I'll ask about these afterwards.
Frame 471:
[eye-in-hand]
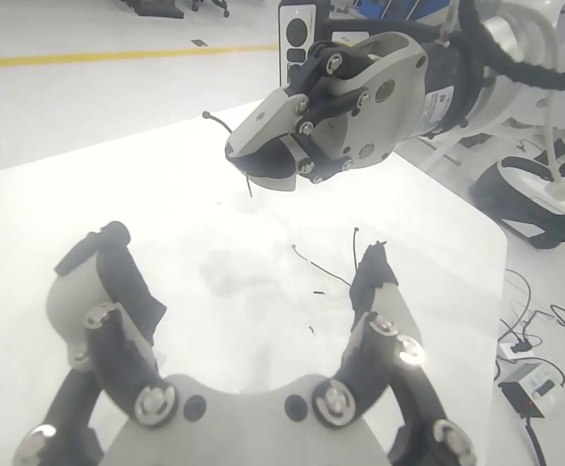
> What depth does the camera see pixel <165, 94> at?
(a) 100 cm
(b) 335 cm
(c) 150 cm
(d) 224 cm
(c)
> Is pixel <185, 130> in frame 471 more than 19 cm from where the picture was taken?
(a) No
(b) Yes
(b)
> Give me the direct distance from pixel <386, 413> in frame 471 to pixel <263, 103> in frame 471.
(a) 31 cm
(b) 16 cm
(a)
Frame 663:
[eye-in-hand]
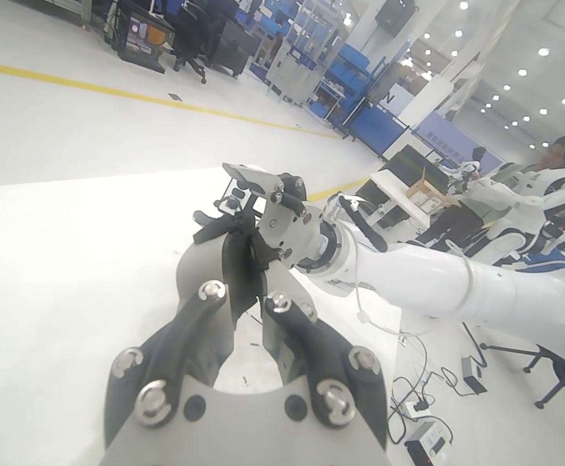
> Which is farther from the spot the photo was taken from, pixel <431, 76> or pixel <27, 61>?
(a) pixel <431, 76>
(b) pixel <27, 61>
(a)
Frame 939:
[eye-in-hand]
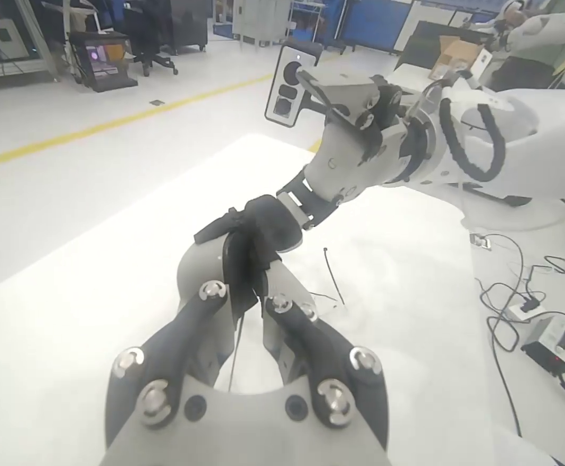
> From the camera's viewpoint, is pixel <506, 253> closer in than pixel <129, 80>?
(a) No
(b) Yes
(b)
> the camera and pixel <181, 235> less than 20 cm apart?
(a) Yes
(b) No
(b)
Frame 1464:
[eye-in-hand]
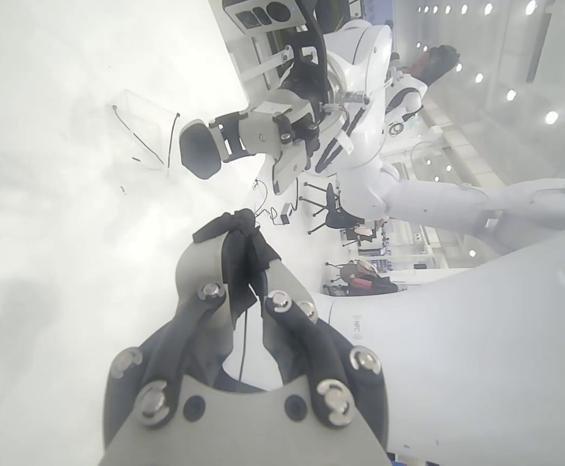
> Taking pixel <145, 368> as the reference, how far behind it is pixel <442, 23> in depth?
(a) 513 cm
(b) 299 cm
(a)
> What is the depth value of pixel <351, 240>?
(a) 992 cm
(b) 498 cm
(b)
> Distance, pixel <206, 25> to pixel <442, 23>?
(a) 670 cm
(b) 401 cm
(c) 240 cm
(a)
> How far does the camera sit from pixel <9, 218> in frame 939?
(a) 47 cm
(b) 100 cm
(b)
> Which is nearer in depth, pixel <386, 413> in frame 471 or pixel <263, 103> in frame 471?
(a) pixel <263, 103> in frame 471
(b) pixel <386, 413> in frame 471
(a)
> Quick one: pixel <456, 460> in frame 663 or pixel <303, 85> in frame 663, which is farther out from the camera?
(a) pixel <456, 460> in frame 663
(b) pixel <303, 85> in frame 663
(b)
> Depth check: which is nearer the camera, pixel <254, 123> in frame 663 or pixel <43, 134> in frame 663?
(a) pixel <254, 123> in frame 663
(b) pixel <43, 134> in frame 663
(b)
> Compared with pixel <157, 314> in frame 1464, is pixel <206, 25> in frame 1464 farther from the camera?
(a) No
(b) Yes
(b)
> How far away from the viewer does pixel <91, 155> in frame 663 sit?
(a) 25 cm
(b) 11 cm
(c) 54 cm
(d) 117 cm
(d)
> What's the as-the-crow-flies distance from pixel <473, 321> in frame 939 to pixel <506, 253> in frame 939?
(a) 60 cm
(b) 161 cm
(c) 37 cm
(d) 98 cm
(b)
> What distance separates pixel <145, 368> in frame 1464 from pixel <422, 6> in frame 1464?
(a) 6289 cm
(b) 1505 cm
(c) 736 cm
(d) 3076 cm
(c)
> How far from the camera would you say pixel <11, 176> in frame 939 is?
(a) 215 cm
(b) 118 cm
(b)
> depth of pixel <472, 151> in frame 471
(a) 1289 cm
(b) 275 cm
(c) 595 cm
(b)
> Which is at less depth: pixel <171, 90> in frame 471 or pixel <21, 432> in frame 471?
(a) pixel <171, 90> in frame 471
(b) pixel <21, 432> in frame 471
(b)
